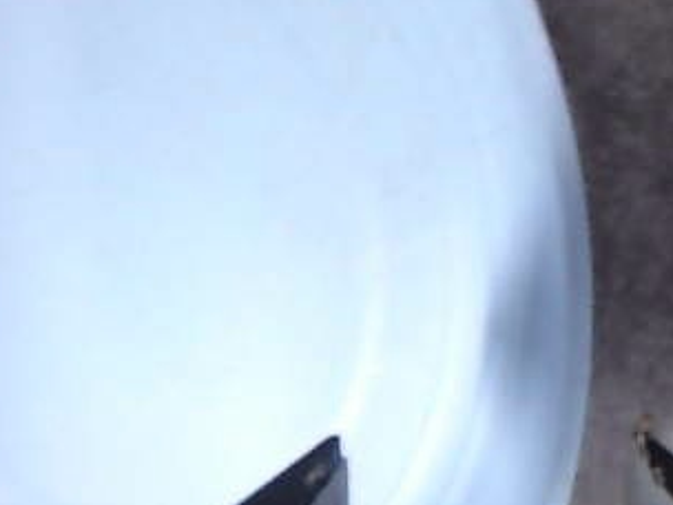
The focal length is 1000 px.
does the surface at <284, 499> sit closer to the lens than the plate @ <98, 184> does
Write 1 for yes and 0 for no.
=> 1
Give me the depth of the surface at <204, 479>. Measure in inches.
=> 6.8 inches
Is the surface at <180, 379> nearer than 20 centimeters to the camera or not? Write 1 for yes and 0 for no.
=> 1
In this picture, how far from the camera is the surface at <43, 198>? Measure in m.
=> 0.180 meters
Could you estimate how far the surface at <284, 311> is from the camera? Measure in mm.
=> 160 millimeters
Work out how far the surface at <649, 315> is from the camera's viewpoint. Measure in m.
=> 0.142 meters
